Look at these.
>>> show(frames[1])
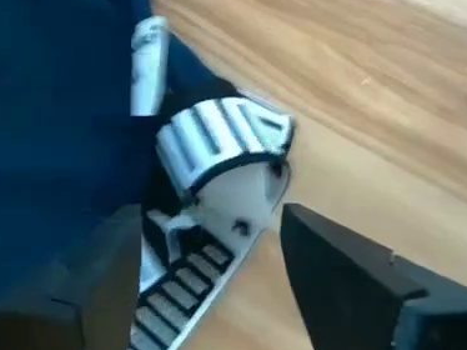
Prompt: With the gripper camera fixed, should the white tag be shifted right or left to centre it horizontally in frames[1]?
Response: right

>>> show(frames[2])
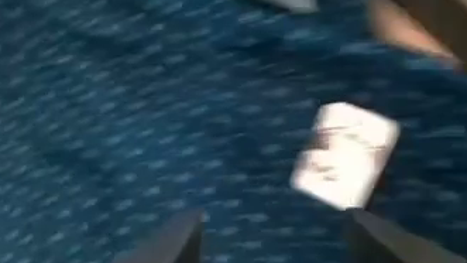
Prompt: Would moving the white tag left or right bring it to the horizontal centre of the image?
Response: left

